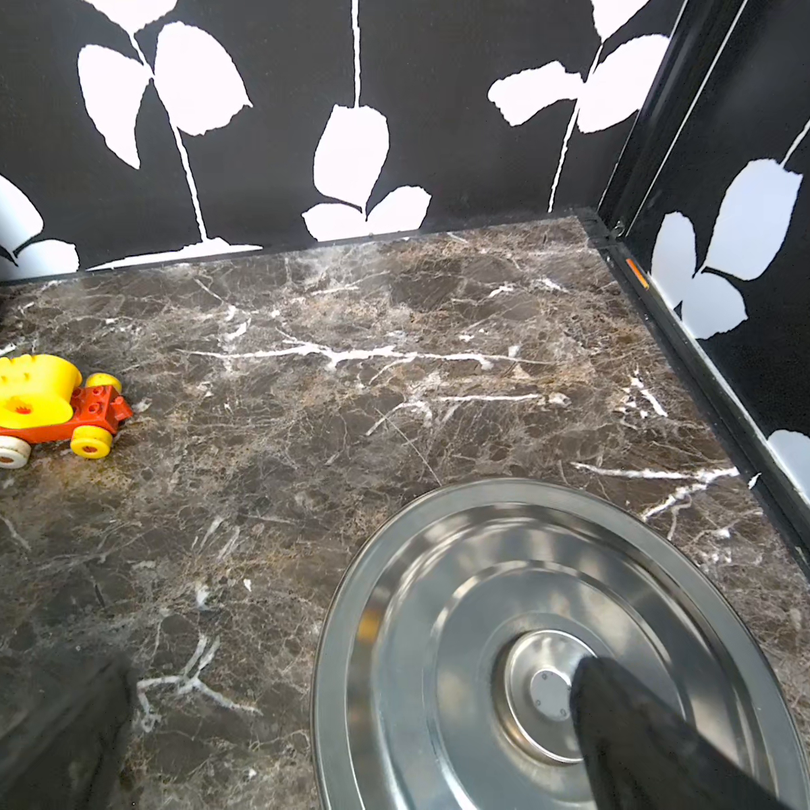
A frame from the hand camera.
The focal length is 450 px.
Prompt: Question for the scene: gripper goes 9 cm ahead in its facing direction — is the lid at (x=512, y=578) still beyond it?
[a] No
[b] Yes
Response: [b] Yes

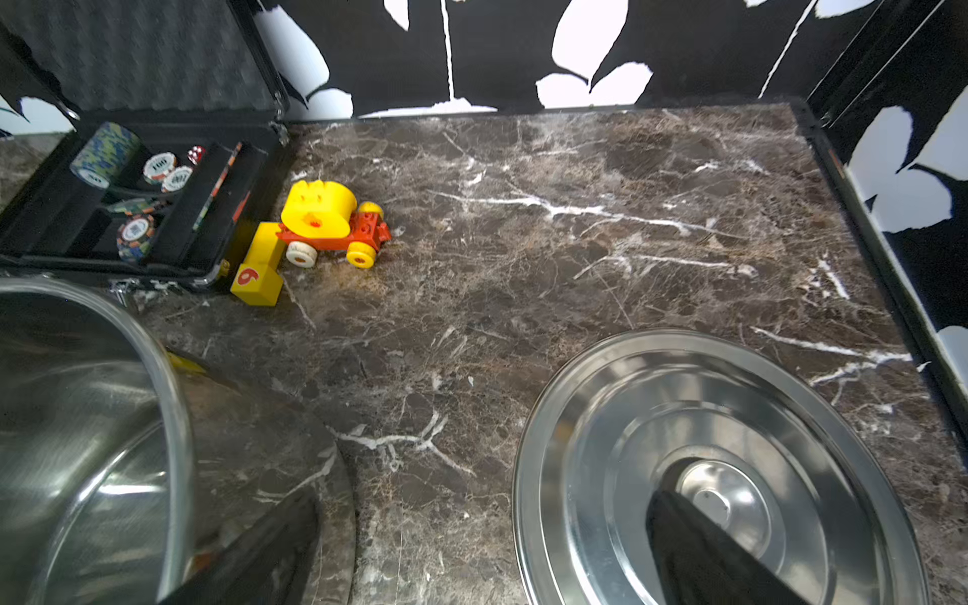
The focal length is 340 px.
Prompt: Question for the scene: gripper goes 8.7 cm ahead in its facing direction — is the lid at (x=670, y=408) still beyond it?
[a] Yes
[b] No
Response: [a] Yes

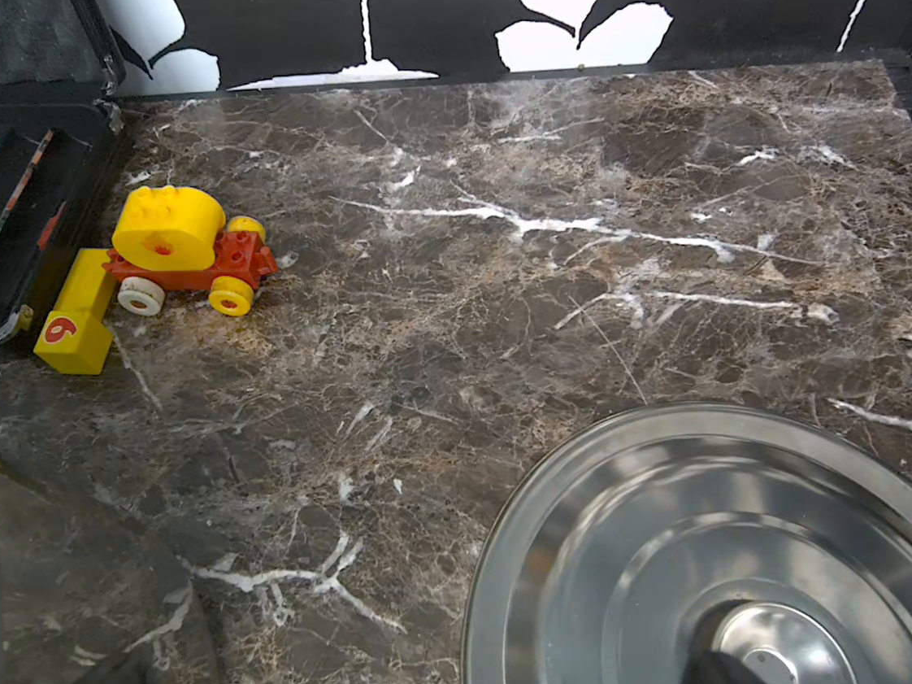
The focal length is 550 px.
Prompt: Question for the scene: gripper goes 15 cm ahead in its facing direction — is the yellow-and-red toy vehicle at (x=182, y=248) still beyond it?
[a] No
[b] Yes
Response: [b] Yes

